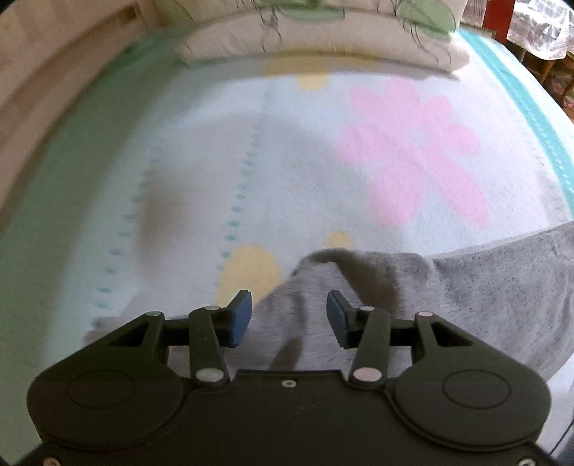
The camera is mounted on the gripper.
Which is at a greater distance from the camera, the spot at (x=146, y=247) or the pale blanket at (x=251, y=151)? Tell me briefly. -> Farther: the pale blanket at (x=251, y=151)
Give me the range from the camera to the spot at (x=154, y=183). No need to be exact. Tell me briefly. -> Roughly 32 centimetres from the viewpoint.
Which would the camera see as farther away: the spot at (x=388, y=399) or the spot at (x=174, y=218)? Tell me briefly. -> That would be the spot at (x=174, y=218).
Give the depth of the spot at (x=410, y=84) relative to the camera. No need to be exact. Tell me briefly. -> Estimated at 39 centimetres.
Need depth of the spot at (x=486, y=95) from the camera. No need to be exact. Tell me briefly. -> About 39 centimetres.
